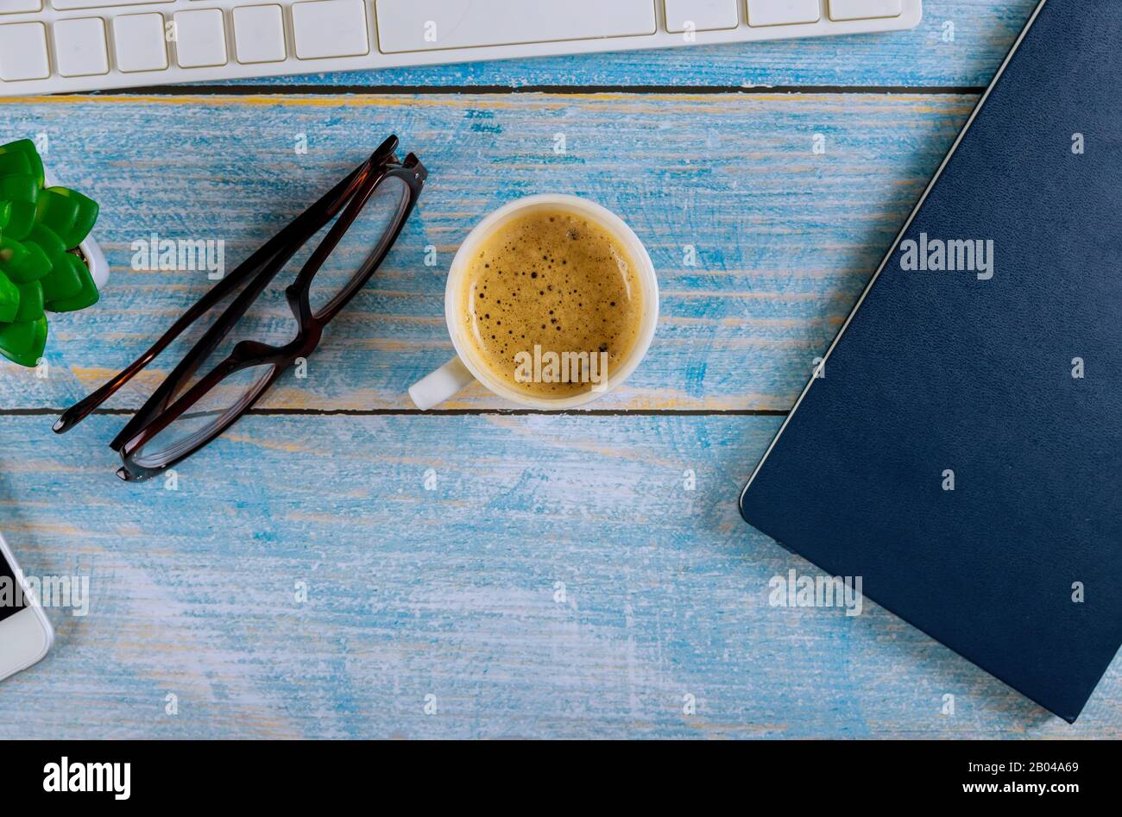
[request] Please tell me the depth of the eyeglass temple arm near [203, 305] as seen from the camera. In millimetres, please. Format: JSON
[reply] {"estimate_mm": 350}
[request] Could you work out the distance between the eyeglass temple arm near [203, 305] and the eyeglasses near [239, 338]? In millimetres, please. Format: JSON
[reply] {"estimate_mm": 23}
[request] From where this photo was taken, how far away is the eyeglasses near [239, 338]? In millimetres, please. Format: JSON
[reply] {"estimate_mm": 371}
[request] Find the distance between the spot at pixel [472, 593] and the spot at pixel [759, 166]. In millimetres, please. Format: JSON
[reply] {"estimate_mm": 171}
